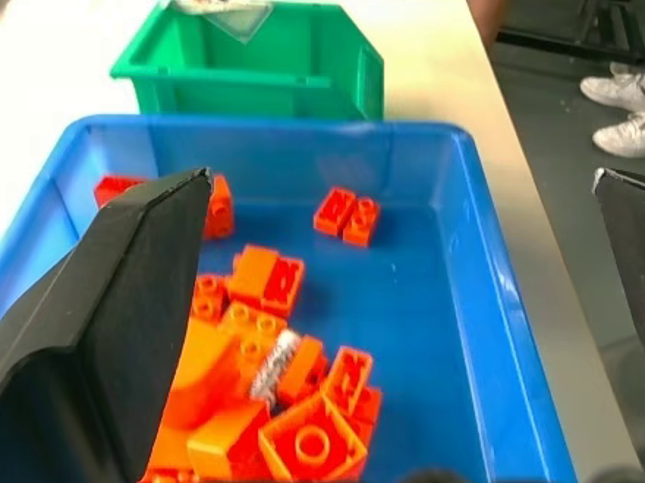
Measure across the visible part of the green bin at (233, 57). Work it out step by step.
Actual size ~ 18.4 cm
Edges: (122, 54), (382, 62)
Apparent size = sqrt((382 - 122)**2 + (62 - 54)**2) = 260 px
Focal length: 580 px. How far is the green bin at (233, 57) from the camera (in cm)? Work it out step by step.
Distance from the camera = focal length * actual size / apparent size = 580 * 18.4 / 260 = 41.0 cm
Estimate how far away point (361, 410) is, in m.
0.24
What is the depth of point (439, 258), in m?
0.32
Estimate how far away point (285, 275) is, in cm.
29.4
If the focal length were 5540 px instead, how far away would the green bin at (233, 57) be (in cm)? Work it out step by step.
Distance from the camera = focal length * actual size / apparent size = 5540 * 18.4 / 260 = 392.1 cm
